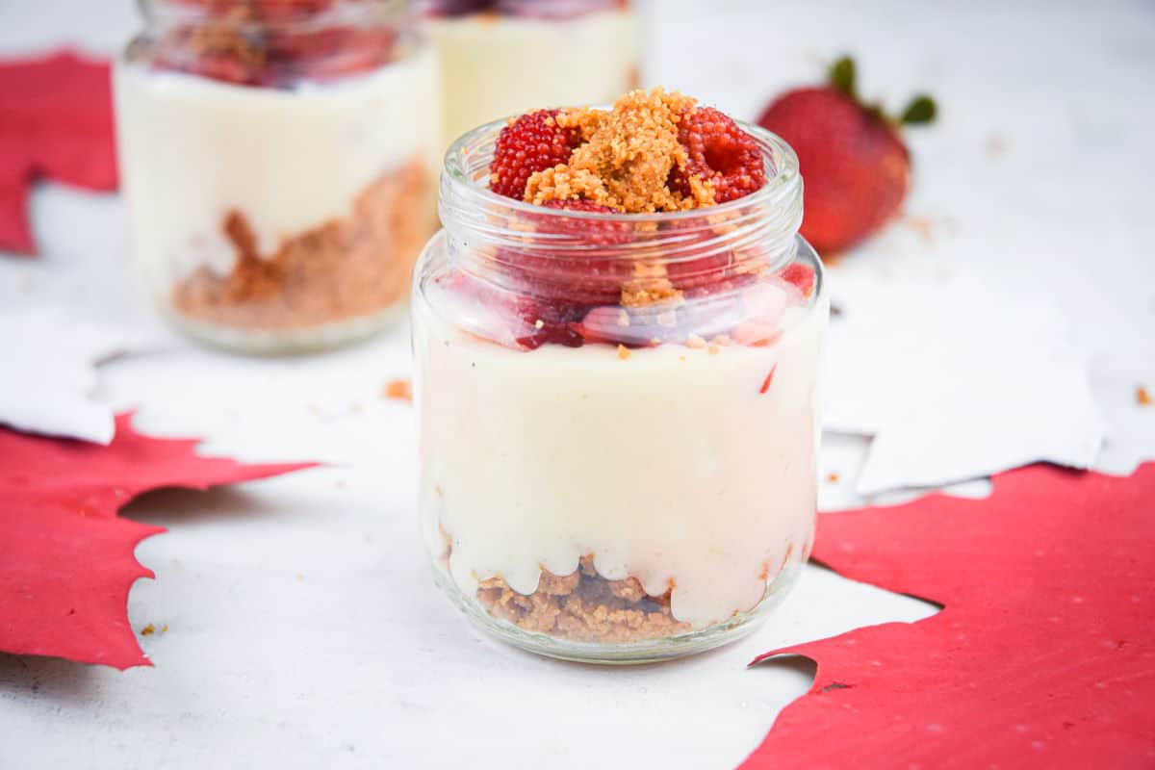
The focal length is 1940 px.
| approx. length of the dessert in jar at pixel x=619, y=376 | 8.5 centimeters |
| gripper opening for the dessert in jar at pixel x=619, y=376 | 6.1 centimeters |
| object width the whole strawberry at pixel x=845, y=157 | 3.4 centimeters |
